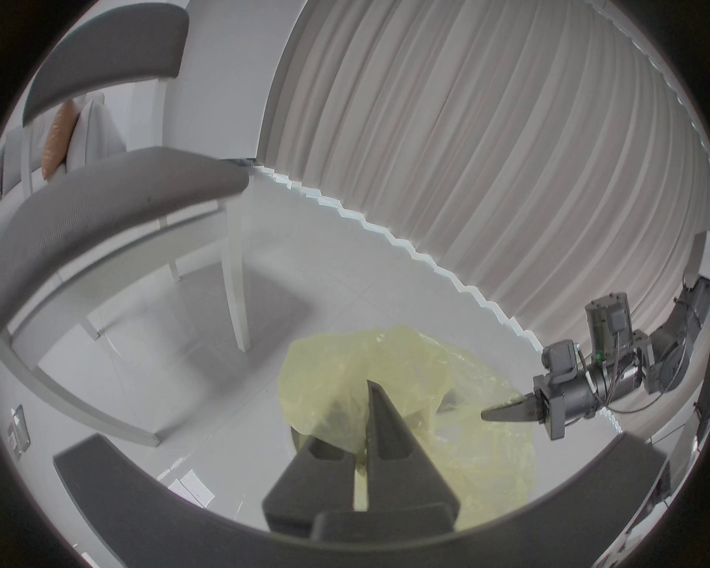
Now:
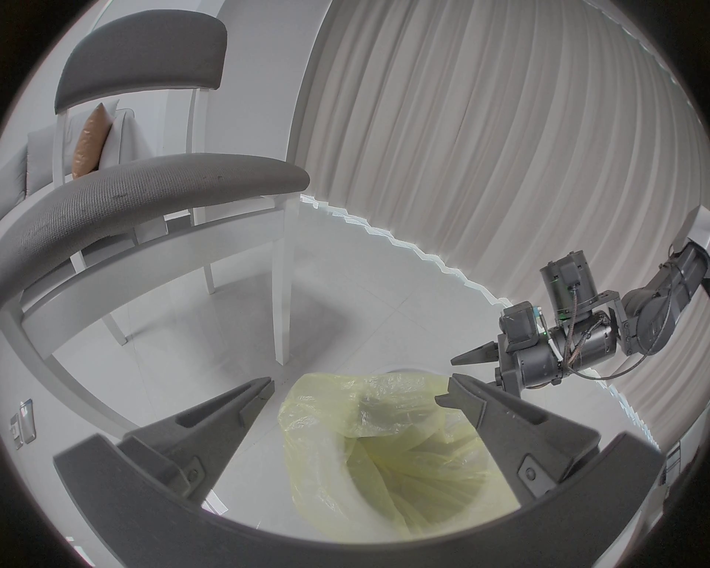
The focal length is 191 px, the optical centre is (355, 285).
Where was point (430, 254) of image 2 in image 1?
[401, 239]
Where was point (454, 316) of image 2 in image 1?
[419, 303]
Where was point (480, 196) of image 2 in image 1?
[454, 184]
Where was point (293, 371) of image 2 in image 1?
[255, 358]
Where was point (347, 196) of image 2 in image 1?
[321, 177]
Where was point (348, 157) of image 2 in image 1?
[323, 137]
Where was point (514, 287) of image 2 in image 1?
[482, 275]
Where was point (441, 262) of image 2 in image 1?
[412, 247]
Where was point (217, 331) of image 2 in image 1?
[183, 321]
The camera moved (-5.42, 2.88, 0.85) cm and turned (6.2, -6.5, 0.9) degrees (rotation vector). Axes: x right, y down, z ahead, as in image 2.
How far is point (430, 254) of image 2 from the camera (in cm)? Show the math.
In image 1: (401, 239)
Lens distortion: small
Without the rotation = (401, 239) rotated by (-6.2, 6.5, -0.9) degrees = (423, 258)
Parallax in x = 423 − 430 = -7 px, too small to triangulate
Estimated depth ≈ 129.6 cm
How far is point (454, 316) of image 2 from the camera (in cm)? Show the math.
In image 1: (419, 303)
Lens distortion: small
Without the rotation = (419, 303) rotated by (-6.2, 6.5, -0.9) degrees = (446, 324)
Parallax in x = 446 − 454 = -8 px, too small to triangulate
Estimated depth ≈ 83.0 cm
